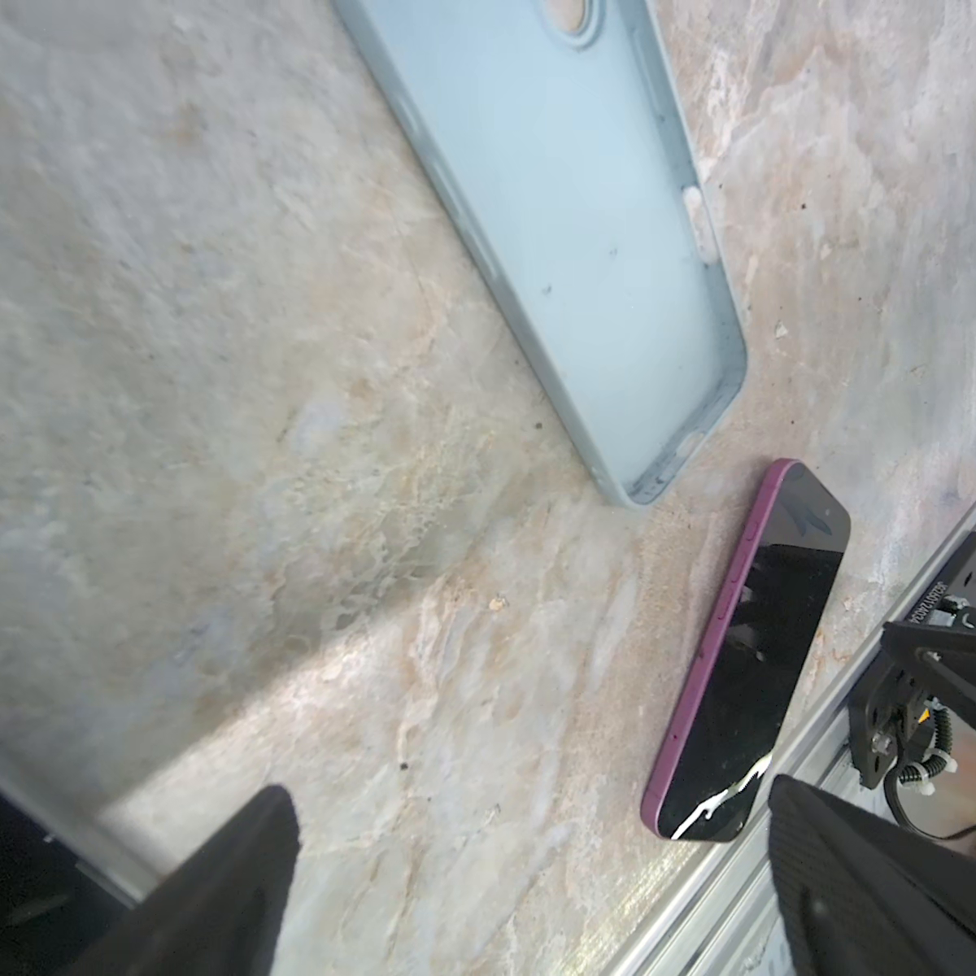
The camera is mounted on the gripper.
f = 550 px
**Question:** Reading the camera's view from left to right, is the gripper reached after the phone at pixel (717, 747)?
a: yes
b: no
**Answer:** b

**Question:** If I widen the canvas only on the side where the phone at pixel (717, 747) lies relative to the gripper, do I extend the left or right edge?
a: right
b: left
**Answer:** a

